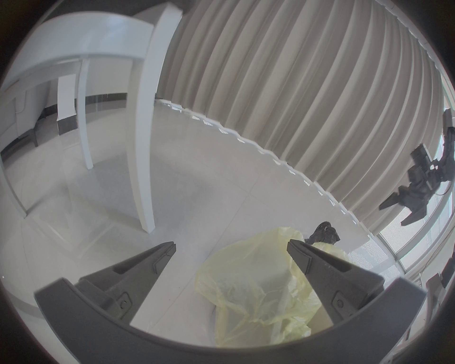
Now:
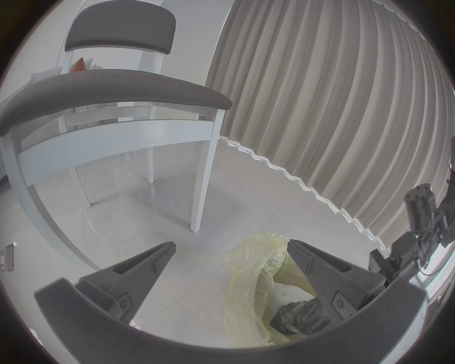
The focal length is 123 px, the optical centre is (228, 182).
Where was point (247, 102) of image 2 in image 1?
[214, 70]
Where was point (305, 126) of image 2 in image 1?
[279, 97]
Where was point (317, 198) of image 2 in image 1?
[291, 171]
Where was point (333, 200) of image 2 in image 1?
[306, 173]
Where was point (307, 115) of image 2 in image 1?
[281, 85]
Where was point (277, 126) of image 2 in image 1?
[247, 96]
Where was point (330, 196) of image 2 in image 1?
[303, 169]
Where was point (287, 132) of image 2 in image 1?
[259, 102]
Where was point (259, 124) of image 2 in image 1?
[227, 93]
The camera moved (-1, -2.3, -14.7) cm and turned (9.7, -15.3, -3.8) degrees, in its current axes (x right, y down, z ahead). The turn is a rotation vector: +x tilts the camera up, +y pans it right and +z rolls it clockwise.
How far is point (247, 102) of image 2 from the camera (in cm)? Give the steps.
Match in image 1: (214, 70)
Lens distortion: too large to triangulate
Depth ~ 135.7 cm
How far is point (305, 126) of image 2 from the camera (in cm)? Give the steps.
Match in image 1: (279, 97)
Lens distortion: too large to triangulate
Depth ~ 103.4 cm
